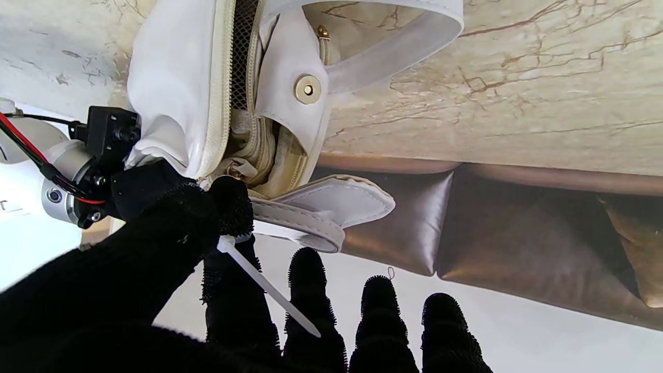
Q: For this image, determine the depth of the point at [100, 118]. No need to be exact.
A: approximately 24 centimeters
Q: For this image, determine the depth of the point at [647, 142]. No need to be exact.
A: approximately 31 centimeters
Q: For this image, determine the depth of the point at [403, 309]. No need to be exact.
A: approximately 52 centimeters
Q: For this image, determine the depth of the point at [434, 188]. No need to be exact.
A: approximately 55 centimeters
Q: For this image, determine the depth of the point at [493, 274]. No need to be exact.
A: approximately 47 centimeters
Q: For this image, determine the depth of the point at [82, 159]. No need to be exact.
A: approximately 25 centimeters
Q: what depth is the point at [478, 238] at
No need to be exact.
A: approximately 50 centimeters
Q: what's the real distance the point at [478, 238] to the point at [493, 274]
No need to be exact.
A: approximately 6 centimeters
